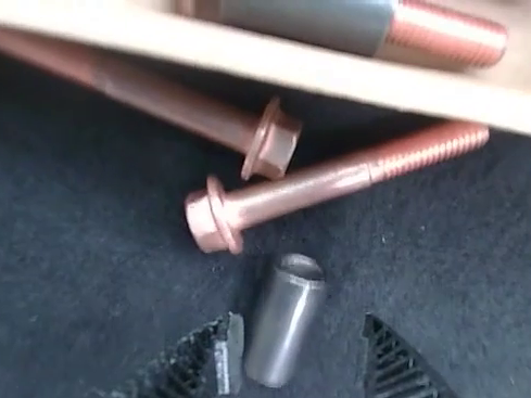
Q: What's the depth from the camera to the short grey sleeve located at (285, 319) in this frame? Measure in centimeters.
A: 14.4 centimeters
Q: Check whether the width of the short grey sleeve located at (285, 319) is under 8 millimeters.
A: no
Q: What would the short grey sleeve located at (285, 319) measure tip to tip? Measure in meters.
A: 0.043 meters
